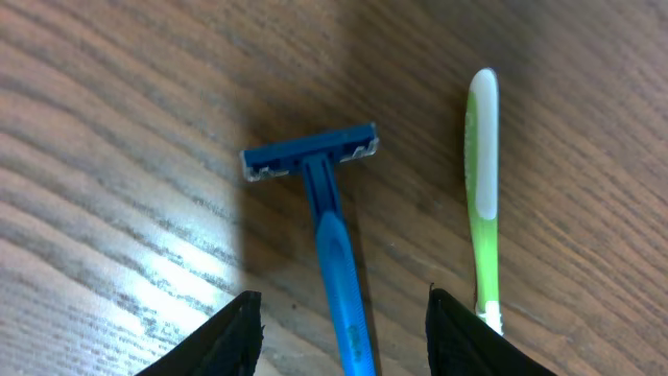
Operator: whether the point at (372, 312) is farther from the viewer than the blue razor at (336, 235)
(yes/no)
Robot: Yes
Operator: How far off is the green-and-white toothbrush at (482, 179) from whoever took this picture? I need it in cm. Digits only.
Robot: 11.4
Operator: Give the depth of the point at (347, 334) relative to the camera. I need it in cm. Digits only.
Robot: 11.1
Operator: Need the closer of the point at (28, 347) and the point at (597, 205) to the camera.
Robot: point at (28, 347)
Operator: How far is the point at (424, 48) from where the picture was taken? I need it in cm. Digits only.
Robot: 11.5
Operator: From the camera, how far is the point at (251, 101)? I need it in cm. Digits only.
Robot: 10.9
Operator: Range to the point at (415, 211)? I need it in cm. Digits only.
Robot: 12.4
